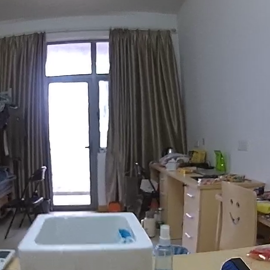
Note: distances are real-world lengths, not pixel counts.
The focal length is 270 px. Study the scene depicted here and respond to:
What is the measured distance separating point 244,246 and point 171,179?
5.308 feet

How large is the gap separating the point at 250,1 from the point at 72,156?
3.117 meters

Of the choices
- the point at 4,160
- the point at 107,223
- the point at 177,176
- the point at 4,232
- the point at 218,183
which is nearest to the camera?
the point at 107,223

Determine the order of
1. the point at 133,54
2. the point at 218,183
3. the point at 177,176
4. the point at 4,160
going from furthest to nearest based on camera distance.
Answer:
the point at 133,54, the point at 4,160, the point at 177,176, the point at 218,183

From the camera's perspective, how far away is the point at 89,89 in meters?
3.946

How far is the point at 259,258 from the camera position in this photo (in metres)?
0.576

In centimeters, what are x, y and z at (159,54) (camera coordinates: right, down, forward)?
(37.9, -122.2, 392.3)

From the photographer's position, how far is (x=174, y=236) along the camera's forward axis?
263.9 centimetres

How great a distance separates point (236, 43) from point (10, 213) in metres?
3.323

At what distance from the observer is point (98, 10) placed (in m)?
3.813

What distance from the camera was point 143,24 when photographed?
396.0 cm

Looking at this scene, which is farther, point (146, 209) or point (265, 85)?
point (146, 209)

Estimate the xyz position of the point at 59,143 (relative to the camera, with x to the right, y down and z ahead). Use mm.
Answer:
(-1120, 114, 3859)

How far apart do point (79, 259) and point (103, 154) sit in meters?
3.628

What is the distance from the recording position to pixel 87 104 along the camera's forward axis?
3946 millimetres

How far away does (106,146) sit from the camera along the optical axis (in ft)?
12.469

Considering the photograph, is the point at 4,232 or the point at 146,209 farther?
the point at 146,209

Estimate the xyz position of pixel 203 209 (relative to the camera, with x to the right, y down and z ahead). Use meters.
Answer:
(0.493, 0.514, 1.783)

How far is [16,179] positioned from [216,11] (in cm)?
336.8

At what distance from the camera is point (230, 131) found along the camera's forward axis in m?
2.489

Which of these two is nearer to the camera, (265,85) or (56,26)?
(265,85)

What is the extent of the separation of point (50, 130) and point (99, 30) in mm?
1716

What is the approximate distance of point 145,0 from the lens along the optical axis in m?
3.610
